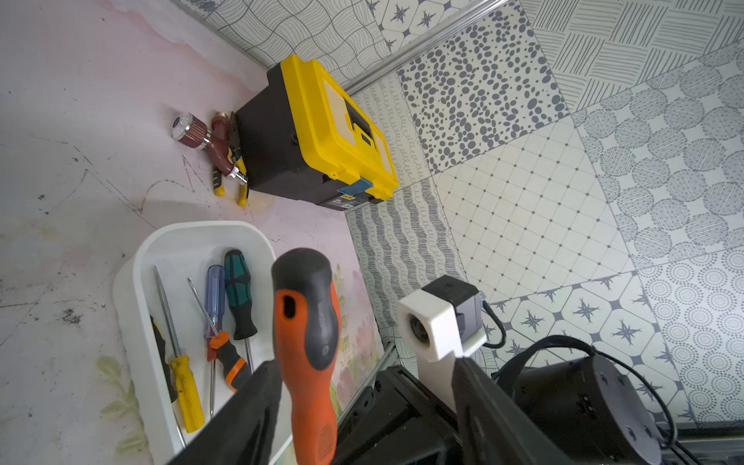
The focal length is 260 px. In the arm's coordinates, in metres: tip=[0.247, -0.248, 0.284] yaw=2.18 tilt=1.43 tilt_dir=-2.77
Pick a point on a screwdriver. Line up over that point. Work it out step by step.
Screwdriver: at (189, 402)
Going straight down, the gripper lands at: (52, 451)
Error right in the picture ≈ 0.075 m
Error up in the picture ≈ 0.044 m
Picture right, in the arm's axes = (cos(yaw), sin(yaw)) = (cos(2.18), sin(2.18)) = (-0.572, 0.820)
Picture up, in the arm's axes = (-sin(yaw), cos(yaw)) = (-0.820, -0.572)
Move = error right · picture right + error up · picture up = 0.075 · (-0.572, 0.820) + 0.044 · (-0.820, -0.572) = (-0.079, 0.036) m
Goal = tip + move = (0.247, -0.248) + (-0.079, 0.036) = (0.168, -0.212) m
Length of the move = √((-0.079)² + 0.036²) = 0.087 m
Lined up already (within 0.02 m)? 0.087 ≥ 0.02, so no
